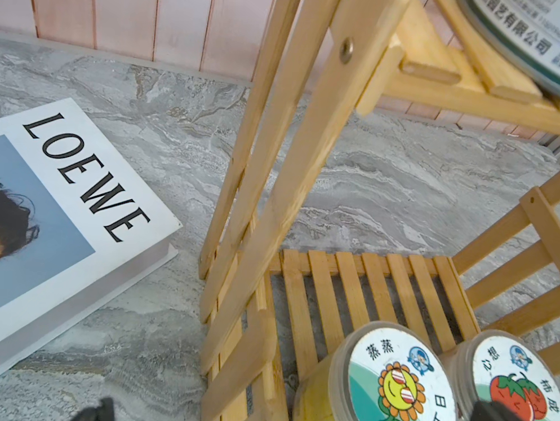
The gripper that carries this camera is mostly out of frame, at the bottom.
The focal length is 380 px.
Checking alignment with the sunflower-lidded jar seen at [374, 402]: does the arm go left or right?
right
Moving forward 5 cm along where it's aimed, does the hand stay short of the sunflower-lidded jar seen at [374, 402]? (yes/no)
yes
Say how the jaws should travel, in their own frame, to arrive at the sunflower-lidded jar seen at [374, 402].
4.8 cm to the right; 10.8 cm down; 8.5 cm forward
